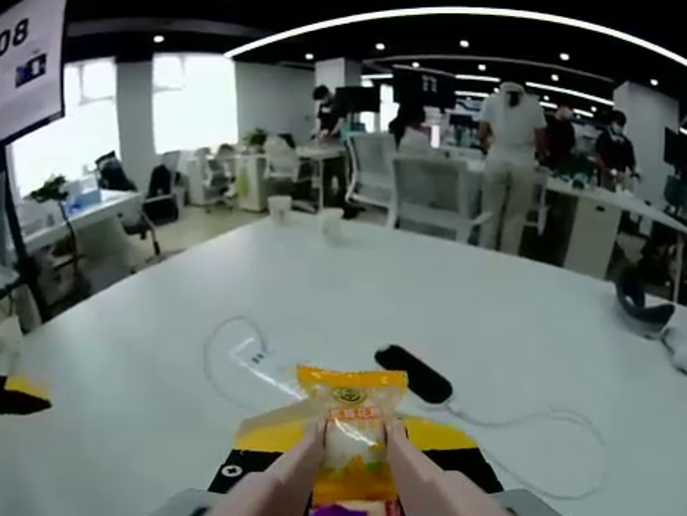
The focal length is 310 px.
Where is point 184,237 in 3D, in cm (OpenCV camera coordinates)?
(-178.3, -24.9, 317.6)

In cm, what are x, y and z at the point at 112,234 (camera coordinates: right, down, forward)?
(-157.2, -18.4, 169.1)

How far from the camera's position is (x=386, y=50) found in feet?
16.76

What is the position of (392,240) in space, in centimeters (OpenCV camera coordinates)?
(13.0, -4.8, 83.0)

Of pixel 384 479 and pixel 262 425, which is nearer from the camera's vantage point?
pixel 384 479

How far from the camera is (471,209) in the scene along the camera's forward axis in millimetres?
1539

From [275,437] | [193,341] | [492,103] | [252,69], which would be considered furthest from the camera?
[252,69]

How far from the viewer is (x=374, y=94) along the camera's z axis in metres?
3.49

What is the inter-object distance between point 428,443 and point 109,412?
1.385 ft

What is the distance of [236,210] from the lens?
13.418 feet

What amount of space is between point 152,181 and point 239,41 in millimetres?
3721

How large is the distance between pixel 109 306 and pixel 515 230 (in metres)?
2.29

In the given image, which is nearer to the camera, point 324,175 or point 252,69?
point 324,175

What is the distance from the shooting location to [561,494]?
18.5 cm

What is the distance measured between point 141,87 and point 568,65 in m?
6.87

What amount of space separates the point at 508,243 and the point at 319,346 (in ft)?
6.69

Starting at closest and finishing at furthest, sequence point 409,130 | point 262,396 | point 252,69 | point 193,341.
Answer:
point 262,396 → point 193,341 → point 409,130 → point 252,69

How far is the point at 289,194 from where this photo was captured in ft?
13.08

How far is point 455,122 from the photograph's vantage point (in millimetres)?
5911

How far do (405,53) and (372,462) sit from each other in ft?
21.44

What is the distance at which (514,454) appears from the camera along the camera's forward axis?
0.25 metres

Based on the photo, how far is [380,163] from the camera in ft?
6.84

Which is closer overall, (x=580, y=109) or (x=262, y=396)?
(x=262, y=396)
